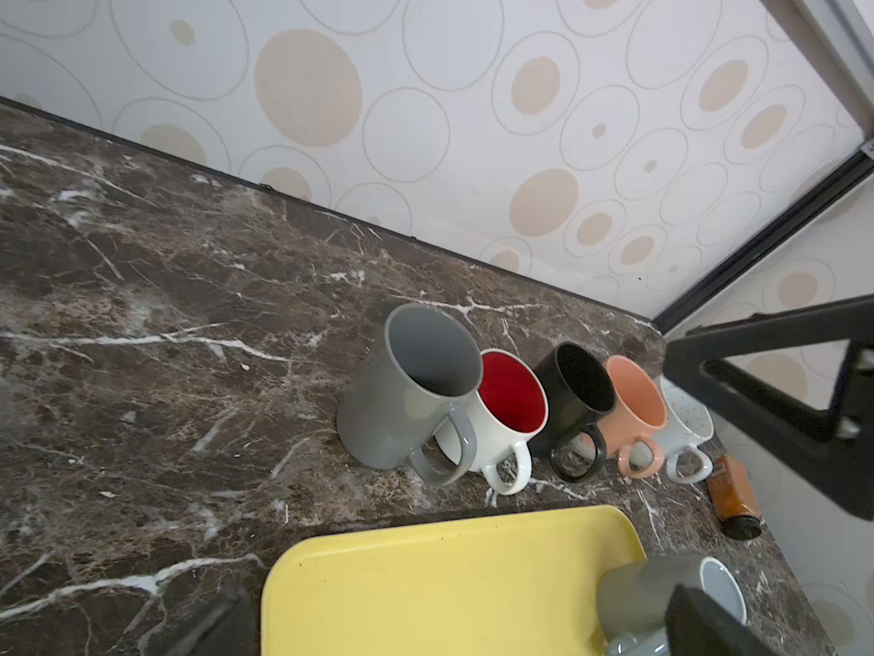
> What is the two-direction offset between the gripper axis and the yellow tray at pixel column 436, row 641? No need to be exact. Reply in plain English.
It's 17 mm to the left and 211 mm down in the gripper's frame.
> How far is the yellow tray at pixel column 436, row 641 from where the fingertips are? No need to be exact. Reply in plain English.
248 mm.
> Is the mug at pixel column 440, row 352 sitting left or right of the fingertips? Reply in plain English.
Confirmed: left.
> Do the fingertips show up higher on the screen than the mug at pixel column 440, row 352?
No.
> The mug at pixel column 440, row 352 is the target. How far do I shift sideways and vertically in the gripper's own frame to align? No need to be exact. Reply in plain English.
To line the gripper up with the mug at pixel column 440, row 352 in its own frame, it should move 15 mm to the left and 52 mm down.
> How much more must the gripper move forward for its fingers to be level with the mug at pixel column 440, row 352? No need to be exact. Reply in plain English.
258 mm ahead.
